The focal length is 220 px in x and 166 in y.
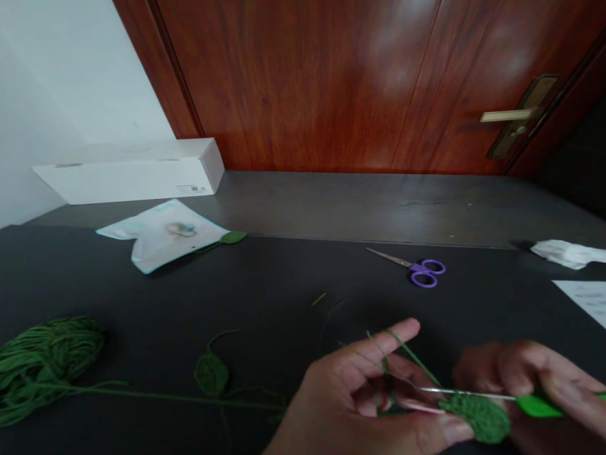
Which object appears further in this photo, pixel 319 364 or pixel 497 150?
pixel 497 150

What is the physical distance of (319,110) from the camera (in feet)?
1.920

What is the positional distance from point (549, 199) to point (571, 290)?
39.0cm

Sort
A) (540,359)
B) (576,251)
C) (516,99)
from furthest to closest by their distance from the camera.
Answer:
(516,99) > (576,251) > (540,359)

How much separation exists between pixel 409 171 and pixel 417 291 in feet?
1.812

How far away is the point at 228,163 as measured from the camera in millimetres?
762

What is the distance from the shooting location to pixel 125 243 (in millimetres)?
406

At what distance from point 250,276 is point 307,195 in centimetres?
31.9

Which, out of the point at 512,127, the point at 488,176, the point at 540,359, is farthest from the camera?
the point at 488,176

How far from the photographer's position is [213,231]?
0.427m

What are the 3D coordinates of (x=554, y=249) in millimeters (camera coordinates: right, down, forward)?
(387, 43, 338)

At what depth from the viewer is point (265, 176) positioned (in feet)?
2.334

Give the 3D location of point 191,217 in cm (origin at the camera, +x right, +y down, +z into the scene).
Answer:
(-22.7, -2.7, 45.4)

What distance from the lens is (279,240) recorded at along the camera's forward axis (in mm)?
407

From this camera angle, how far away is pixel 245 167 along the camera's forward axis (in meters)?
0.753

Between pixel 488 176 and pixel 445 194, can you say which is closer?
pixel 445 194

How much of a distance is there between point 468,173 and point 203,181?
0.771m

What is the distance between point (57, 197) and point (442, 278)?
0.830 m

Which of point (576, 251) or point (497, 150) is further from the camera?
point (497, 150)

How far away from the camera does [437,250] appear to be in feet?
1.219

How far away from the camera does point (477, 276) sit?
0.322m

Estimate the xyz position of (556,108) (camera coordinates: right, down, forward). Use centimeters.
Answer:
(60.0, -37.3, 50.5)

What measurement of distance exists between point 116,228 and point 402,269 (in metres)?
0.473
